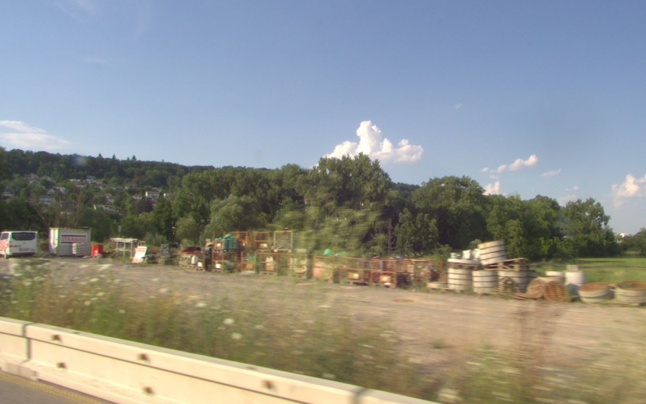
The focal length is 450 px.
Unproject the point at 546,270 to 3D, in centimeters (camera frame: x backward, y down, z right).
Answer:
(-1546, 233, 800)

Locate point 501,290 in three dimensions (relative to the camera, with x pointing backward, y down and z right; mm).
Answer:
(-12627, 2446, 5209)

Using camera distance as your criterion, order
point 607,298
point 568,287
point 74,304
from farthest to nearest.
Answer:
point 568,287 > point 607,298 > point 74,304

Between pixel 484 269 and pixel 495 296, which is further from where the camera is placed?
pixel 484 269

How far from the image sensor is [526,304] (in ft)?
36.3

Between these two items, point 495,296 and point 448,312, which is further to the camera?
point 495,296

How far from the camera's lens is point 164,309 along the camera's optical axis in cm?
534

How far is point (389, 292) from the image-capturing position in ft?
43.7

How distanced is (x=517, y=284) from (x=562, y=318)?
3830mm

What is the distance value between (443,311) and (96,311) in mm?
7072

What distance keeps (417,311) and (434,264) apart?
26.6 ft

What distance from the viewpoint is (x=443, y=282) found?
1474 cm

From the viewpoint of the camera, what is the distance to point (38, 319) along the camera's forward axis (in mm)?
6014

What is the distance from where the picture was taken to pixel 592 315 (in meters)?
9.13

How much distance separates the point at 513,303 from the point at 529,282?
2631mm

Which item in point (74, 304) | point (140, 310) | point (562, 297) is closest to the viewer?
point (140, 310)

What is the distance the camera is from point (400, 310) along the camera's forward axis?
32.6ft

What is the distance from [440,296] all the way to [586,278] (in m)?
4.37

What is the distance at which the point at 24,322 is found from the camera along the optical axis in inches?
197

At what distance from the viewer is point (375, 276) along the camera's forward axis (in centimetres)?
1586

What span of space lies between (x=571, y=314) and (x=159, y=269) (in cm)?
2007

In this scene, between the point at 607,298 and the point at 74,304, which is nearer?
the point at 74,304

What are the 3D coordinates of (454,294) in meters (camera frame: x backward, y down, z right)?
(-13.24, 2.68, 3.99)
